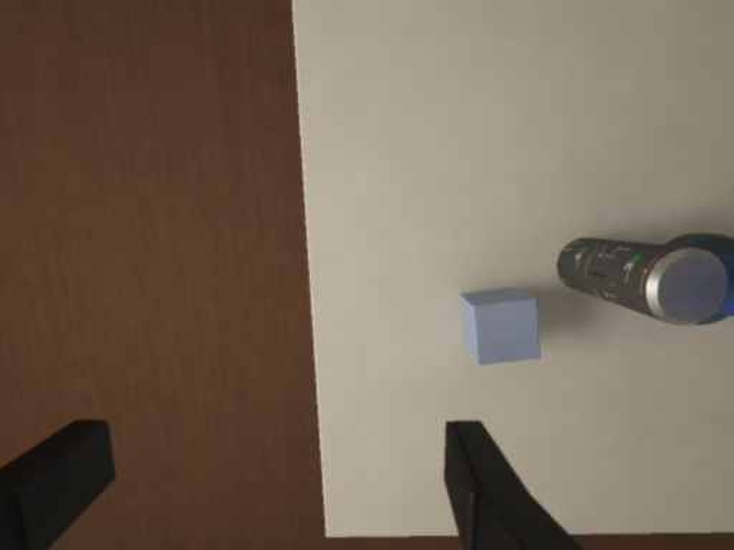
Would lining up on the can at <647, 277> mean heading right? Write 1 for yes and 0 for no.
1
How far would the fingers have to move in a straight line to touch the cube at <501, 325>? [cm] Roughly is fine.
about 28 centimetres
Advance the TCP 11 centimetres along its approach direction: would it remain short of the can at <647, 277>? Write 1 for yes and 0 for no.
1
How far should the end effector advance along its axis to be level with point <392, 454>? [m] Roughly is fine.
about 0.30 metres
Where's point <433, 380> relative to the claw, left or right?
right
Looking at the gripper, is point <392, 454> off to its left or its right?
right
